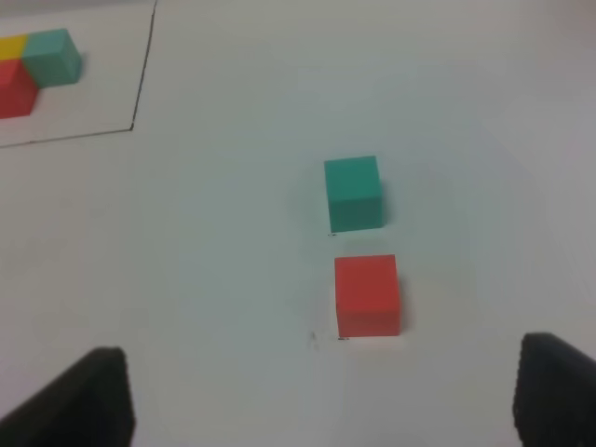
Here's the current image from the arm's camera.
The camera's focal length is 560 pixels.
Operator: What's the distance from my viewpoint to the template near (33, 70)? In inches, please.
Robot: Estimated at 21.4 inches.
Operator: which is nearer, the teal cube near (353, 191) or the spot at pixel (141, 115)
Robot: The teal cube near (353, 191), by the look of it.
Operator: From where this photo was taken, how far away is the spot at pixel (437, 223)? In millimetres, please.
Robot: The camera is 411 millimetres from the spot at pixel (437, 223).
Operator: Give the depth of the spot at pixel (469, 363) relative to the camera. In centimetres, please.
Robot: I'd estimate 34.2 centimetres.
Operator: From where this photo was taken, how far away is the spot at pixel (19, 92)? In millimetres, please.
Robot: 527 millimetres, roughly.
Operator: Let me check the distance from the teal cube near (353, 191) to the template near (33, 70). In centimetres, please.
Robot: That's roughly 35.1 centimetres.
